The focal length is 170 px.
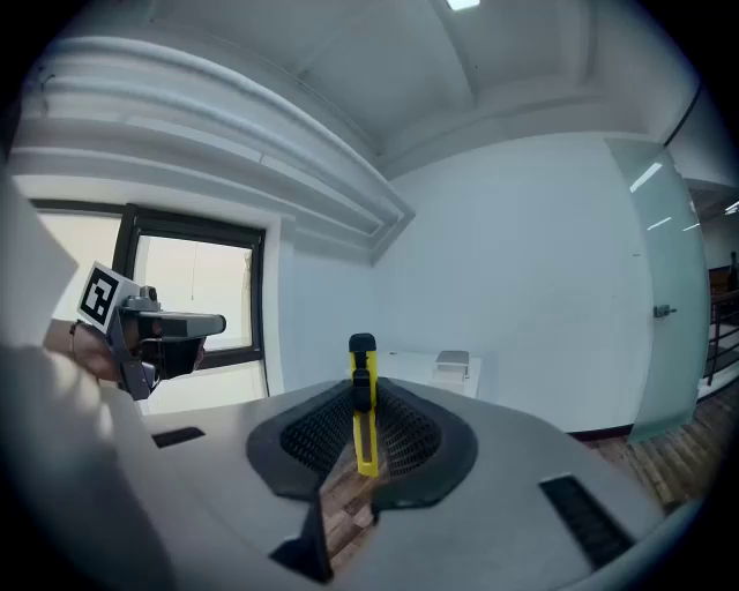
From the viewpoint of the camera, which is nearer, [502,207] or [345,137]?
[502,207]

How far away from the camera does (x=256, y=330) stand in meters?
1.050

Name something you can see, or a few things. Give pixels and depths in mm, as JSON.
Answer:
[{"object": "yellow utility knife", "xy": [363, 403], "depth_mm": 99}]

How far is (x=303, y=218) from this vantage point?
120.0 cm

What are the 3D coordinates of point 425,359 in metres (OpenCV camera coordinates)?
(0.420, 0.509, 1.246)

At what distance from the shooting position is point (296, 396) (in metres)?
0.081

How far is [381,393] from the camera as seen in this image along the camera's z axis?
3.80 inches

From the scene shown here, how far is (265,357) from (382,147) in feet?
8.548

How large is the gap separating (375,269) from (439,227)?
0.729 meters

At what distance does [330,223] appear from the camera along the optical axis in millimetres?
1410

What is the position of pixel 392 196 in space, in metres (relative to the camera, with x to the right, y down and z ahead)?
(0.167, -0.735, 1.233)

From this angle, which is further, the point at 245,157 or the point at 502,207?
the point at 502,207

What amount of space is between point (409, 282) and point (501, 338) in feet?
2.877

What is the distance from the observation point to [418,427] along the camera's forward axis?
6.7 cm

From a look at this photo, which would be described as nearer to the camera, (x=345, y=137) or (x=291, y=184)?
(x=291, y=184)

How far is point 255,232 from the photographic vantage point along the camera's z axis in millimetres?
1081

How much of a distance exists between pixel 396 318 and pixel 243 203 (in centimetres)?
148.0

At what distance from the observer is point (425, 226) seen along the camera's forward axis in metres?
1.449
